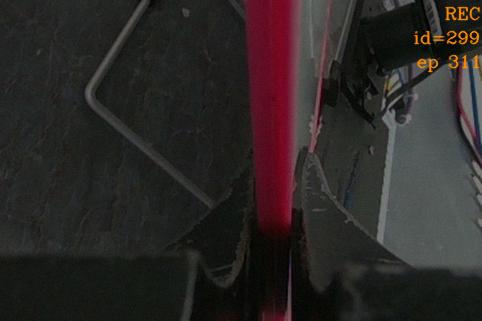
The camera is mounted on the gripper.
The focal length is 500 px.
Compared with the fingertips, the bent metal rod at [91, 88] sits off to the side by 4 inches to the left.
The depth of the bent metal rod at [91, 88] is 10 inches.
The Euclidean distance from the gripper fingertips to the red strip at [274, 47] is 4 inches.
